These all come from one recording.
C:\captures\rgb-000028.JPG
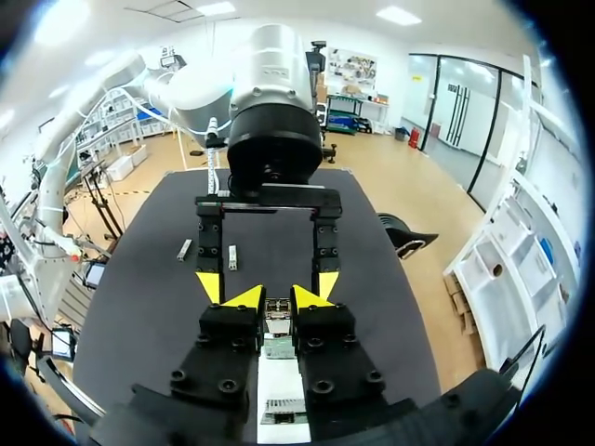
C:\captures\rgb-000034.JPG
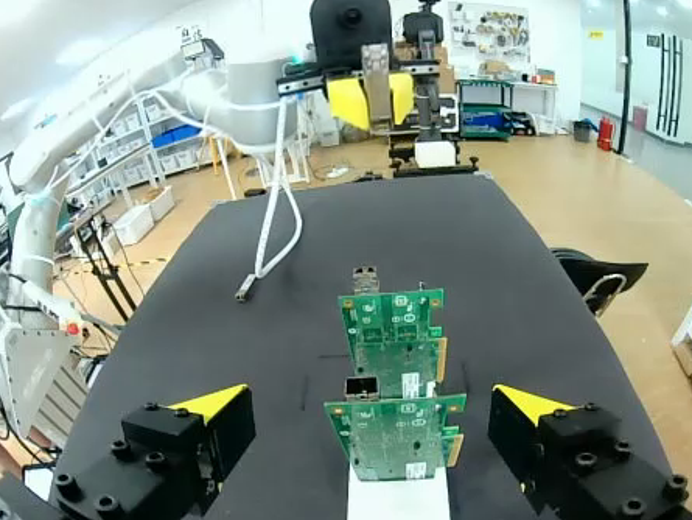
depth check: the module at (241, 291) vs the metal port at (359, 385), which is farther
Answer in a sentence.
The more distant is the module.
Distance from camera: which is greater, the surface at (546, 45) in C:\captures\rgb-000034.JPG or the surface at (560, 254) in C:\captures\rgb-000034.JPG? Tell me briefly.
Looks like the surface at (546, 45) in C:\captures\rgb-000034.JPG.
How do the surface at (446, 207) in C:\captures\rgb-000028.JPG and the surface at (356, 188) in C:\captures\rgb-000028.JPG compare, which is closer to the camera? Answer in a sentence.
The closer one is the surface at (356, 188) in C:\captures\rgb-000028.JPG.
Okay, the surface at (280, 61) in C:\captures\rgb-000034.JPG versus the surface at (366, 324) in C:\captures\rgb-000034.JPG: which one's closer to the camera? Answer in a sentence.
The surface at (366, 324) in C:\captures\rgb-000034.JPG is closest.
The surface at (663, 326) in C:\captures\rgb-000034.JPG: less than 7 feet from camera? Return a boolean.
true
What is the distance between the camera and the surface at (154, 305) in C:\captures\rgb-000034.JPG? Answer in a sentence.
It's roughly 1.6 feet from the lens.
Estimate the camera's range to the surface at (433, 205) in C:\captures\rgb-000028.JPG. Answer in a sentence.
It's about 6.0 feet away.
